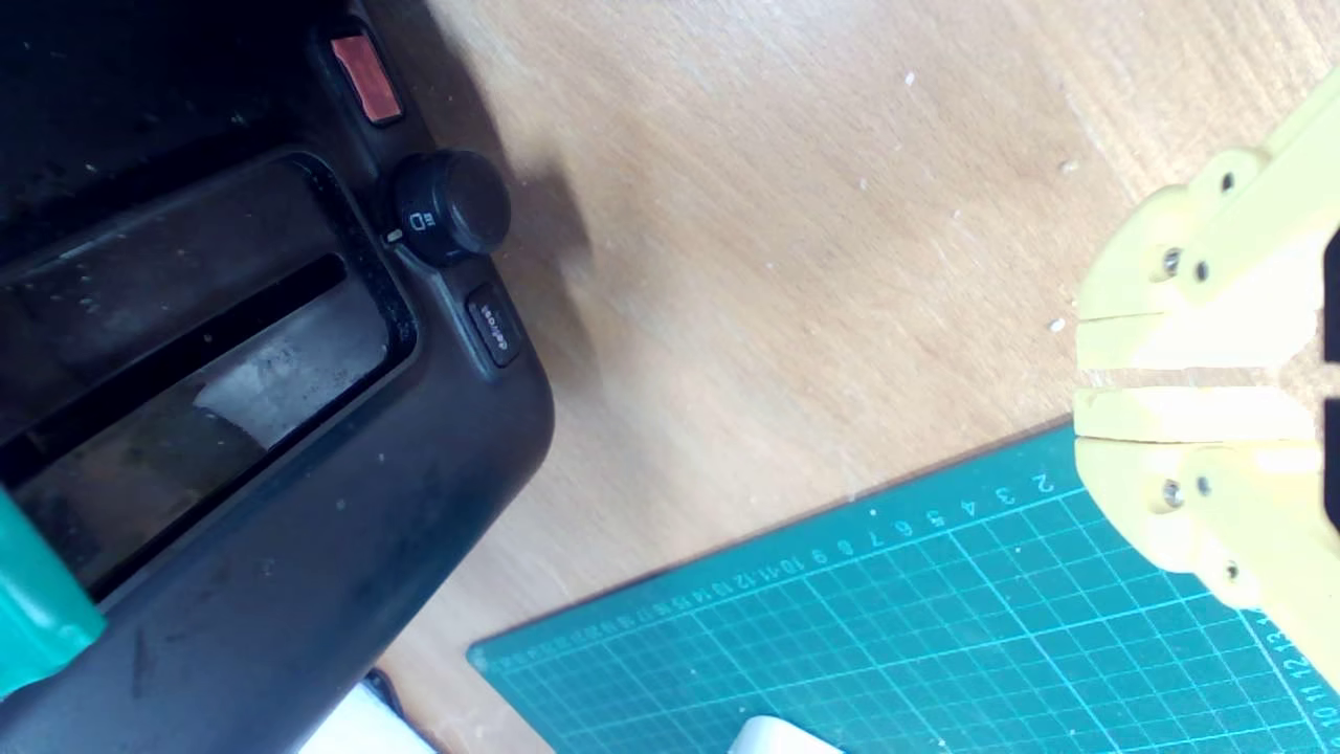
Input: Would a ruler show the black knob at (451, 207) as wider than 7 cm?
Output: No.
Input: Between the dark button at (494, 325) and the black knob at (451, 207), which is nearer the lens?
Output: That would be the black knob.
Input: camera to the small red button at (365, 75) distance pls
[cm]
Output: The small red button at (365, 75) sits about 25.4 cm away.
